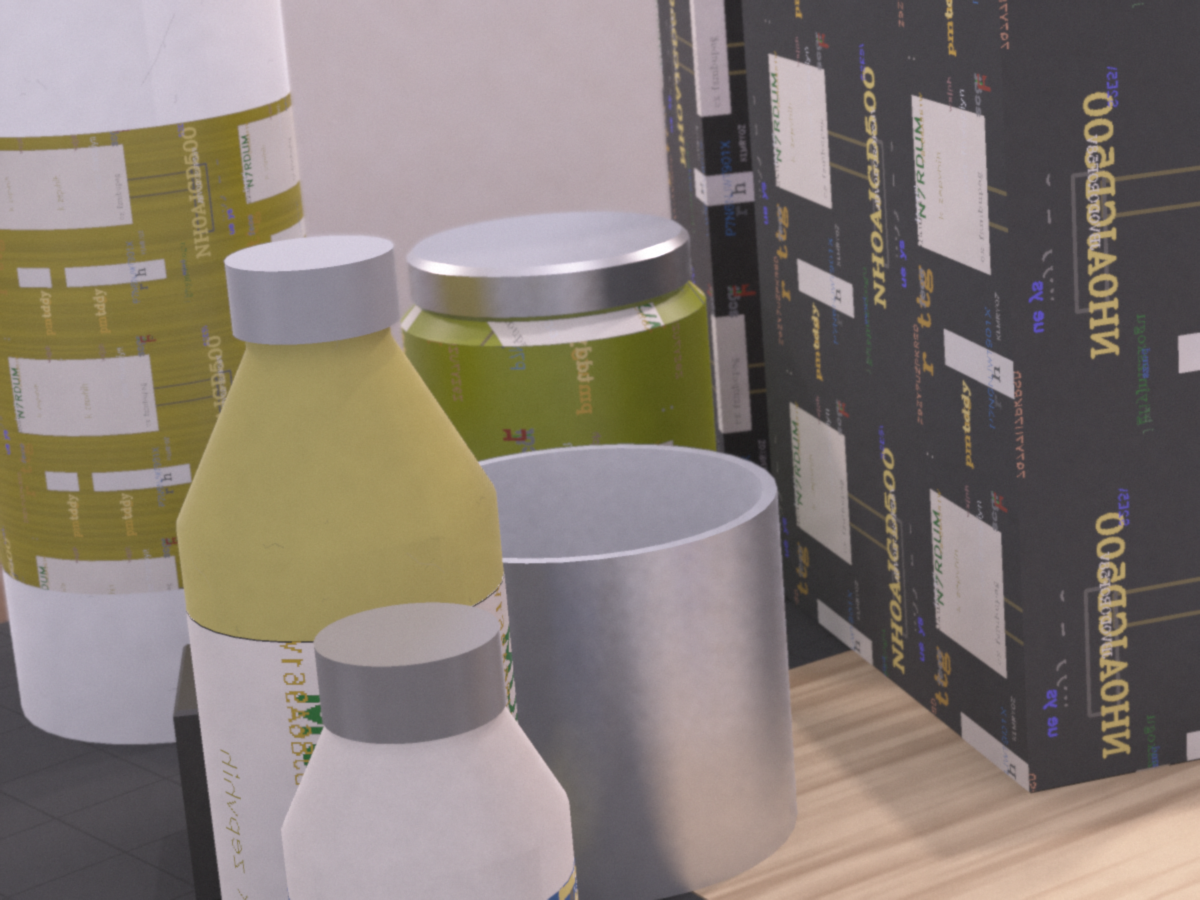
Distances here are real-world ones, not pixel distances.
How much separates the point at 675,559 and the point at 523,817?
13.4 centimetres

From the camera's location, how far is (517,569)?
1.819 ft

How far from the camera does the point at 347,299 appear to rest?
471 mm

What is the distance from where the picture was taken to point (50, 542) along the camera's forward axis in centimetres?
67.8

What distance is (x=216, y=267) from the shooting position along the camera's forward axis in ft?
2.17

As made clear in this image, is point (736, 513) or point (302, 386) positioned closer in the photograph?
point (302, 386)

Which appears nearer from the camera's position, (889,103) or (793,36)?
(889,103)

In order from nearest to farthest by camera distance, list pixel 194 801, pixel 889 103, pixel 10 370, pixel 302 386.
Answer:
pixel 302 386
pixel 194 801
pixel 889 103
pixel 10 370

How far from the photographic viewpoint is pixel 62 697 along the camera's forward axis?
0.69 m

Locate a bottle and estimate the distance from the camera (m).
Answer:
[315,523], 0.468 m

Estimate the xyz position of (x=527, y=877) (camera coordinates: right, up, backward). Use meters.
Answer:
(-0.011, -0.068, -0.430)

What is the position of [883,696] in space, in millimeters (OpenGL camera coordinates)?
(71, -61, -677)

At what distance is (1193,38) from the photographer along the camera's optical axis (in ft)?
1.90

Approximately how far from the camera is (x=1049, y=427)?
590 mm

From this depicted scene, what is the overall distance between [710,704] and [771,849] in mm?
42

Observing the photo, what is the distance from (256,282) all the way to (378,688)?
0.08 meters

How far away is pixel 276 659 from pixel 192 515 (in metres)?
0.03

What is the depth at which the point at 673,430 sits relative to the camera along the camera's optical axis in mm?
737
